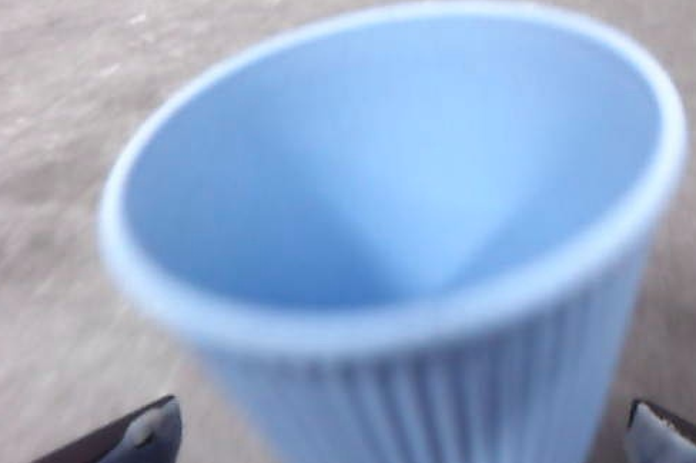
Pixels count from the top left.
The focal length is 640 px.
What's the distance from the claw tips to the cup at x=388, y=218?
The cup at x=388, y=218 is 42 mm away.
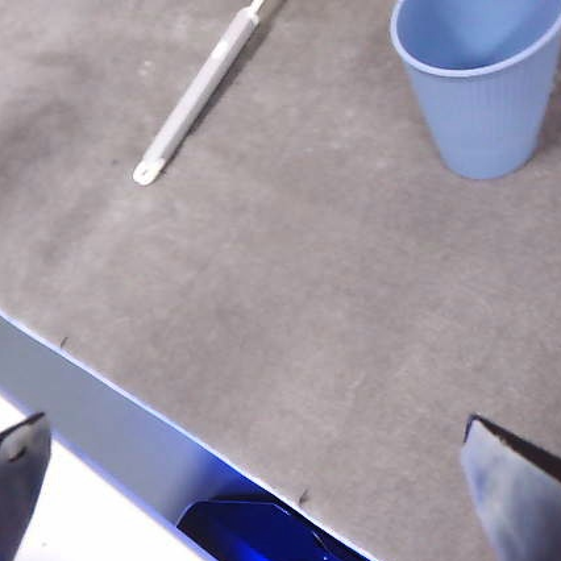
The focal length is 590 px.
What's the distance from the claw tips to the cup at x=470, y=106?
The cup at x=470, y=106 is 232 mm away.
